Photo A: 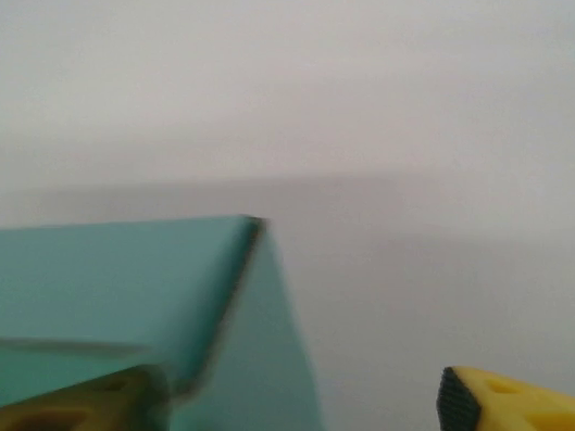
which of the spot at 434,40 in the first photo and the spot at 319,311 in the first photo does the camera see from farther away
I'd go with the spot at 434,40 in the first photo.
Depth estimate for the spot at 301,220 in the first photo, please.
Somewhere near 19.6 centimeters.
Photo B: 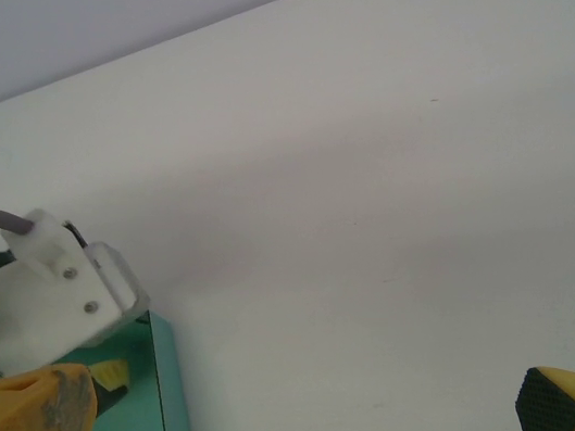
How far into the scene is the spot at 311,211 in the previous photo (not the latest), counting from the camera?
Estimated at 19.7 centimeters.
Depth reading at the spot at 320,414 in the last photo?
The spot at 320,414 in the last photo sits about 25.5 centimeters away.
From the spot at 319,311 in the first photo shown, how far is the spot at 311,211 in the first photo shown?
That's roughly 4.8 centimeters.
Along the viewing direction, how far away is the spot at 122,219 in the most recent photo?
About 42.3 centimeters from the camera.
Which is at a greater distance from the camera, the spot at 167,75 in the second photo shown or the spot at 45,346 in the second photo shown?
Looks like the spot at 167,75 in the second photo shown.
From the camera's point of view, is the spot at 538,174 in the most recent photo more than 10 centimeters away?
yes
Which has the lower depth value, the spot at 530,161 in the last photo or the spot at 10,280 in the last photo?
That would be the spot at 10,280 in the last photo.
